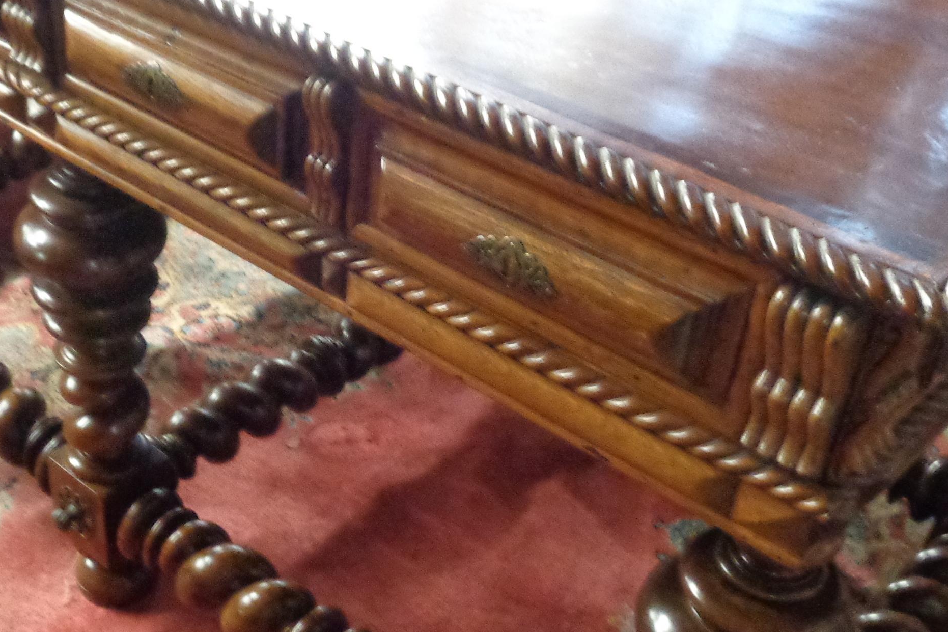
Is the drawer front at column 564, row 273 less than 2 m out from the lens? Yes.
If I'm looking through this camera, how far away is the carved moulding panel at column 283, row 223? Around 1.52 m.
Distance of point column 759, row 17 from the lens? Around 1.41 m.
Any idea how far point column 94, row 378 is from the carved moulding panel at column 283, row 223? Around 0.56 m.
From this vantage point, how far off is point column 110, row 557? Around 2.17 m.
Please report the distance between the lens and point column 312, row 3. Around 1.41 m.
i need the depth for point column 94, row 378 Around 2.02 m.
